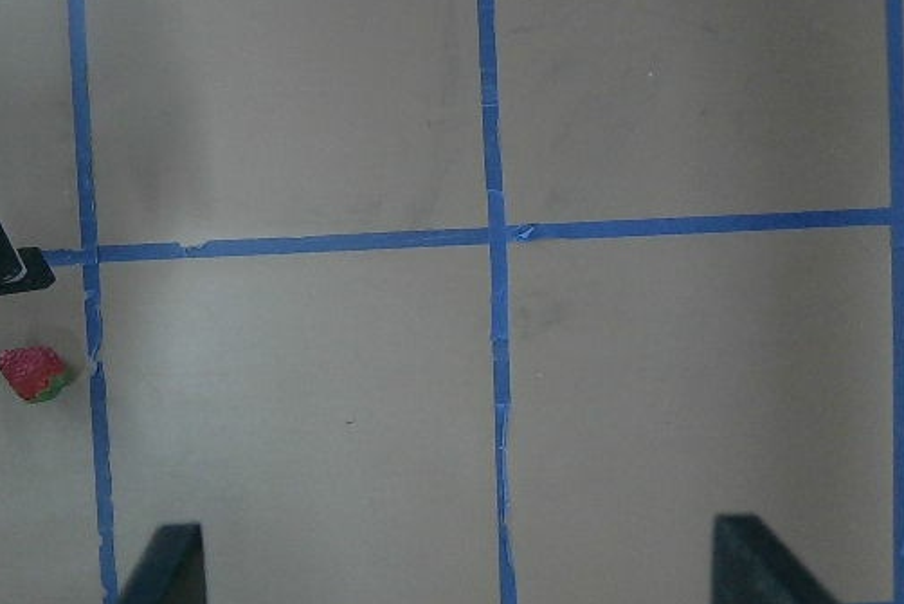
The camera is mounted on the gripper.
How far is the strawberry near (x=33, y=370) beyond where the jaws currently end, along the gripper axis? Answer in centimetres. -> Approx. 30.9 centimetres
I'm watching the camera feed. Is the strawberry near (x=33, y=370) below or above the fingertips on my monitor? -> Above
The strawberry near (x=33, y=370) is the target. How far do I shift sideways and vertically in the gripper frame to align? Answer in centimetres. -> Left by 21.8 centimetres and down by 5.0 centimetres
